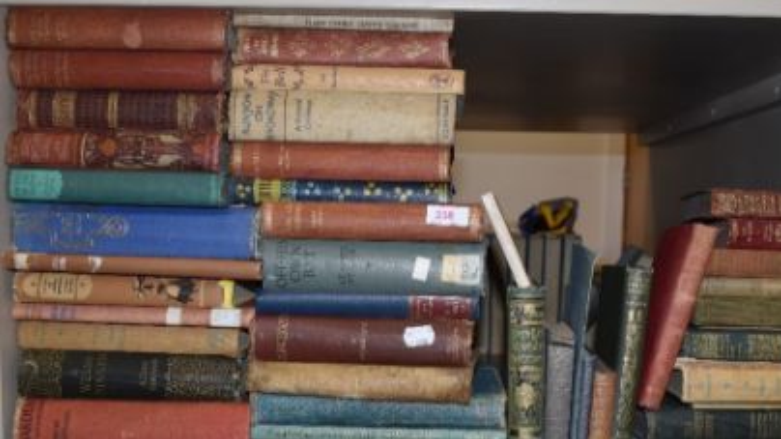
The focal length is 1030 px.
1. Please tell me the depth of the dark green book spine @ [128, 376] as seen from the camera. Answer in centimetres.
approximately 87.9 cm
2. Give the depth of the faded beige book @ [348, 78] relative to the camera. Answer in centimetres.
approximately 87.1 cm
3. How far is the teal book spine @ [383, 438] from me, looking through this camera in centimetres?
approximately 87.9 cm
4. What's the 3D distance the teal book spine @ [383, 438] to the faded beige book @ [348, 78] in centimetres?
approximately 30.8 cm
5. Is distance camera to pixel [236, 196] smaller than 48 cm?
nope
